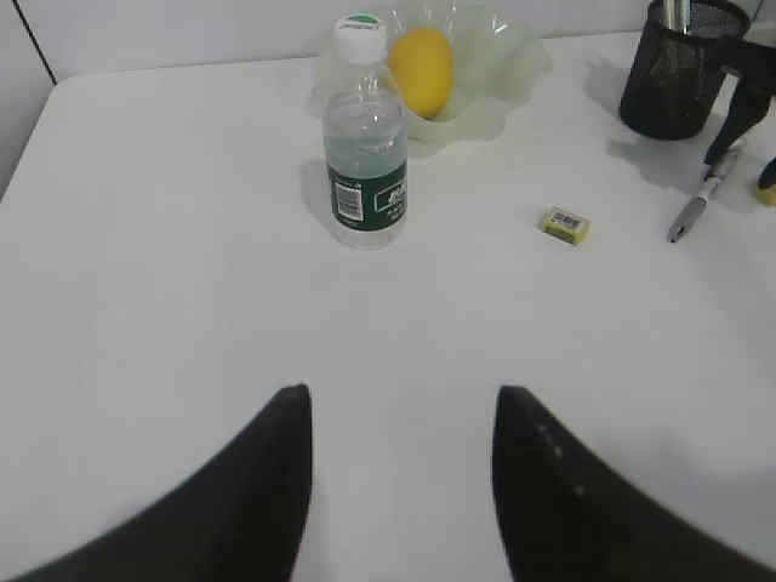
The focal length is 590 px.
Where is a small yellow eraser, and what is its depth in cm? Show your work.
Pixel: (564, 224)
Edges: (543, 217), (586, 234)
Apparent size = √((586 − 543)² + (234 − 217)²) = 46 px
Real size ≈ 3.5 cm
Depth = focal length × real size / apparent size = 590 × 3.5 / 46 = 44.9 cm
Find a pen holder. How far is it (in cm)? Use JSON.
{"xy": [672, 87], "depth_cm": 51.6}
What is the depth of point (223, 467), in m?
0.09
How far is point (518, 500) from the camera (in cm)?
10.0
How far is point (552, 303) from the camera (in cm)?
43.4
